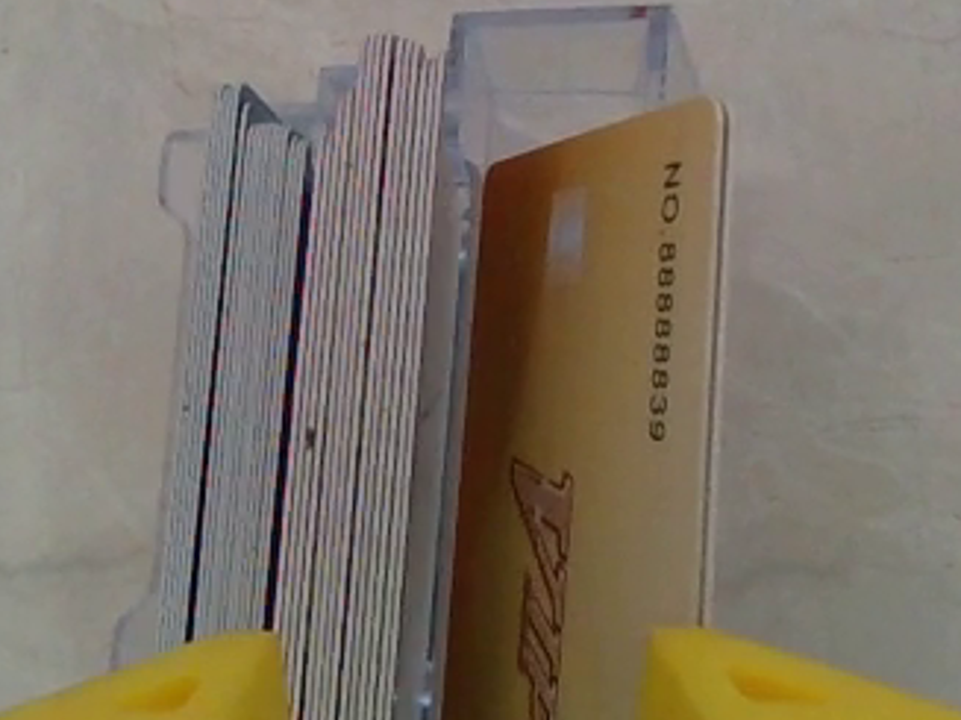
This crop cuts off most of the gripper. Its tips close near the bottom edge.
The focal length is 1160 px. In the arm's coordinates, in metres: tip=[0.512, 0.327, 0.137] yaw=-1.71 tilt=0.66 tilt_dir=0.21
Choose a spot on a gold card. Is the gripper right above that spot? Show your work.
Gold card: at (580, 545)
Going straight down, the gripper lands at: (526, 639)
Offset right in the picture ≈ 0.006 m
Offset up in the picture ≈ 0.010 m
Picture right, in the arm's axes = (cos(yaw), sin(yaw)) = (cos(-1.71), sin(-1.71)) = (-0.139, -0.990)
Picture up, in the arm's axes = (-sin(yaw), cos(yaw)) = (0.990, -0.139)
Move = offset right * picture right + offset up * picture up = 0.006 * (-0.139, -0.990) + 0.010 * (0.990, -0.139) = (0.009, -0.007) m
Target = tip + move = (0.512, 0.327) + (0.009, -0.007) = (0.521, 0.320) m
Length of the move = sqrt(0.009^2 + (-0.007)^2) = 0.011 m
Lined up (within 0.02 m)? 0.011 < 0.02, so yes
